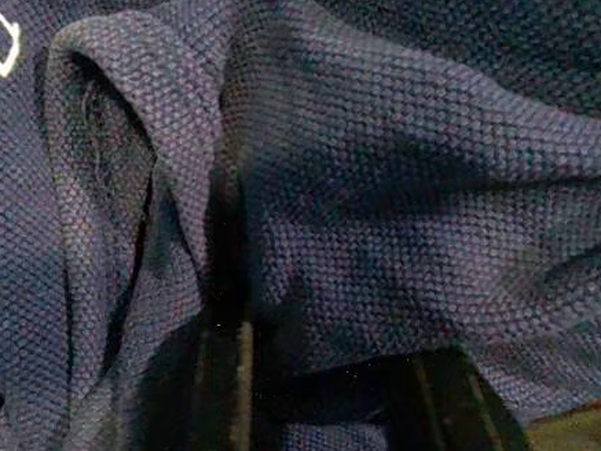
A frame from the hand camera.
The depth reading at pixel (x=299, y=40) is 7.4 centimeters.
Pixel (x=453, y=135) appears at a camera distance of 6.4 centimeters.
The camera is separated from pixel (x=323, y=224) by 7.5 centimeters.
